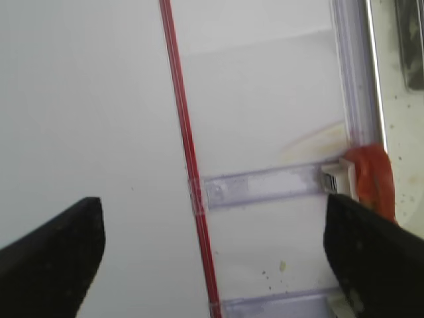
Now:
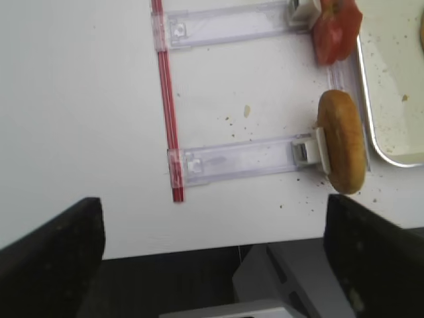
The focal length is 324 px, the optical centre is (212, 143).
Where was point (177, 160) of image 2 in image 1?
[219, 313]
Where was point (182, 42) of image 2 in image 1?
[219, 204]
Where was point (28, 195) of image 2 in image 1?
out of view
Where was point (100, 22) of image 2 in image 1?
[138, 186]
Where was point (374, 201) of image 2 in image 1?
out of view
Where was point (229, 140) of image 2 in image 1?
[266, 292]
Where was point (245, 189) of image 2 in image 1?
out of view
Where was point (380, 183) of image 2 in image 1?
out of view
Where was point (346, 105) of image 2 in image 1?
out of view
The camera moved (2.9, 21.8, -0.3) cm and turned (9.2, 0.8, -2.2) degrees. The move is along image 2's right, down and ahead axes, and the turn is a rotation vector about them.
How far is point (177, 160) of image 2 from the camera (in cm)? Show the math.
In image 1: (219, 313)
Lens distortion: small
Without the rotation = (219, 313) rotated by (-9.2, -0.8, 2.2) degrees = (207, 386)
Disparity in y = 386 - 160 = 226 px
Pixels from centre = 386 - 143 = 243 px
Depth = (focal length * move down - pixels from centre * move ahead) / disparity = (324 * 21.8 - 243 * (-0.3)) / 226 = (7063.2 - (-72.9)) / 226 = 7136.1 / 226 = 31.6 cm
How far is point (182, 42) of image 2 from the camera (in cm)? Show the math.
In image 1: (219, 204)
Lens distortion: small
Without the rotation = (219, 204) rotated by (-9.2, -0.8, 2.2) degrees = (211, 260)
Disparity in y = 260 - 42 = 218 px
Pixels from centre = 260 - 143 = 117 px
Depth = (focal length * move down - pixels from centre * move ahead) / disparity = (324 * 21.8 - 117 * (-0.3)) / 218 = (7063.2 - (-35.1)) / 218 = 7098.3 / 218 = 32.6 cm
